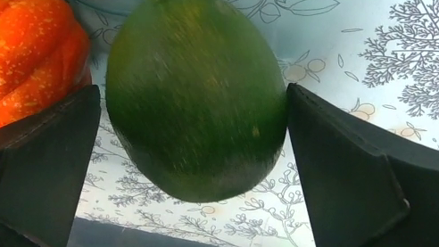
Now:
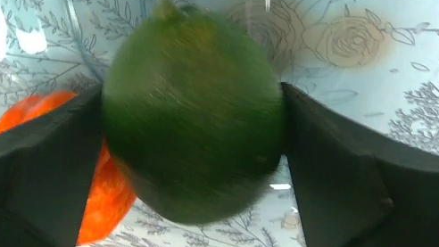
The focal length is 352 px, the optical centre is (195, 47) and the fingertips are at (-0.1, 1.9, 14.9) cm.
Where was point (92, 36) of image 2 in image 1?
out of view
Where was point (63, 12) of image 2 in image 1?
out of view
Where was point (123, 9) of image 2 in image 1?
out of view
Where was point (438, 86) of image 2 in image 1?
[425, 0]
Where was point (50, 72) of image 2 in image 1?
out of view
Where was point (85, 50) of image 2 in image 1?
out of view
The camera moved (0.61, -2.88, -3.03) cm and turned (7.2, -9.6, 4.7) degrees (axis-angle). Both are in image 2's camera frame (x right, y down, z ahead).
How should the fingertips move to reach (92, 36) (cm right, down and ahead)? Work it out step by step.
Match in image 1: out of view, so can't triangulate
Estimated depth: about 17.8 cm
Right of the camera = (x - centre x) * depth / focal length = (92 - 195) * 17.8 / 352 = -5.2 cm
Down from the camera = (y - centre y) * depth / focal length = (36 - 47) * 17.8 / 352 = -0.6 cm
Offset = (right, down, depth) - fingertips = (-5.2, -0.6, 17.8) - (-0.1, 1.9, 14.9) = (-5.1, -2.5, 2.9) cm
Would closing now pinch that exact spot? no
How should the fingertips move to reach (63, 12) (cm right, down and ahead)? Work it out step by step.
Match in image 1: out of view, so can't triangulate
Estimated depth: about 17.4 cm
Right of the camera = (x - centre x) * depth / focal length = (63 - 195) * 17.4 / 352 = -6.5 cm
Down from the camera = (y - centre y) * depth / focal length = (12 - 47) * 17.4 / 352 = -1.7 cm
Offset = (right, down, depth) - fingertips = (-6.5, -1.7, 17.4) - (-0.1, 1.9, 14.9) = (-6.4, -3.6, 2.5) cm
Would closing now pinch that exact spot? no
